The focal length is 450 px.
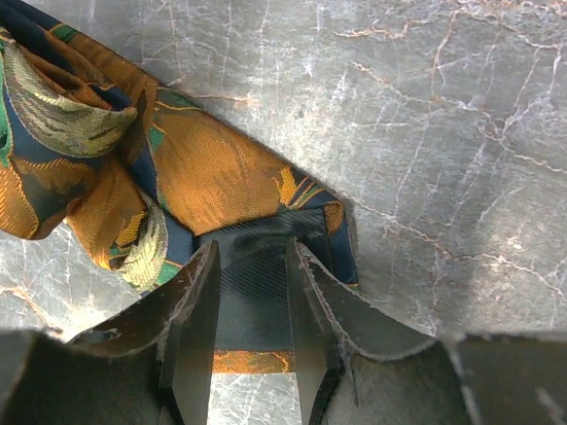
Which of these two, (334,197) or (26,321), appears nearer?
(334,197)

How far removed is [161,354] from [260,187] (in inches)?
3.54

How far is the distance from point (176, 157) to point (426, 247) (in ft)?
0.29

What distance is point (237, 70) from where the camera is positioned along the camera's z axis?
0.512 feet

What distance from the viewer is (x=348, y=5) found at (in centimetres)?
14.2

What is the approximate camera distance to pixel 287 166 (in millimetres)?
151

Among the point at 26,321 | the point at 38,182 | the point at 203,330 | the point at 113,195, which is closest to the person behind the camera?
the point at 203,330

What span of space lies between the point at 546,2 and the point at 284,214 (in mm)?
96

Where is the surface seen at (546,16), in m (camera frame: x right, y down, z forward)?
(0.072, -0.054, 0.125)

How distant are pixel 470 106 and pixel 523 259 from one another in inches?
1.86

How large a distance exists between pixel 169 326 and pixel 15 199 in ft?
0.29

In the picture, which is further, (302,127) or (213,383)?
(213,383)

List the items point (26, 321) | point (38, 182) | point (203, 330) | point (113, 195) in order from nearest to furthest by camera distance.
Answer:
point (203, 330) < point (38, 182) < point (113, 195) < point (26, 321)

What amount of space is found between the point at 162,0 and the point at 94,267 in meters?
0.11

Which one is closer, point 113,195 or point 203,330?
point 203,330

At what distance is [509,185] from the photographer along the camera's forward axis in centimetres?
13.2

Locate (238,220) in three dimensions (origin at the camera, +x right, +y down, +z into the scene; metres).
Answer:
(-0.016, 0.003, 0.153)

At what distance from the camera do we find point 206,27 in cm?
15.8

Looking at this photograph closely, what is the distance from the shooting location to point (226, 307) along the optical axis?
159mm

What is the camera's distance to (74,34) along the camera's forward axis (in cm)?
14.6

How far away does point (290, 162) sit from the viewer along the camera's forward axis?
15.3 cm

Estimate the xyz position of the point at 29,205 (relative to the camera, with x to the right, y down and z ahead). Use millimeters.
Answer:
(-80, -2, 136)

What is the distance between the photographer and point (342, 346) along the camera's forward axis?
71mm
